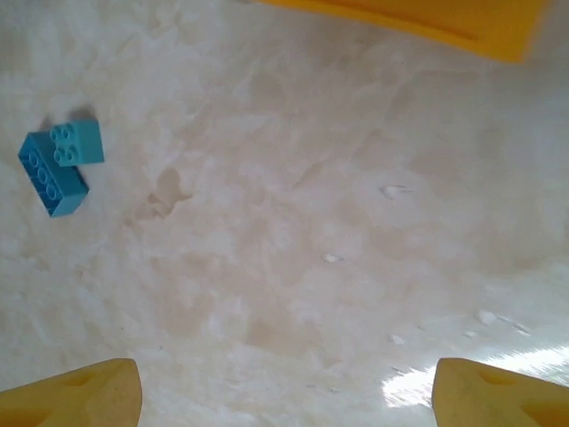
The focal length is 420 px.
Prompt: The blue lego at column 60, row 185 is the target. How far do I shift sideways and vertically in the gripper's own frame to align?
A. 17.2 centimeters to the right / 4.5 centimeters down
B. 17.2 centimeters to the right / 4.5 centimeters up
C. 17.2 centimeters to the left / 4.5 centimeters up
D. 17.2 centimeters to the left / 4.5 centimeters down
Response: D

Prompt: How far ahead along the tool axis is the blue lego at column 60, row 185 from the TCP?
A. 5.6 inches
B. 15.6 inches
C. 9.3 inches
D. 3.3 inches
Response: C

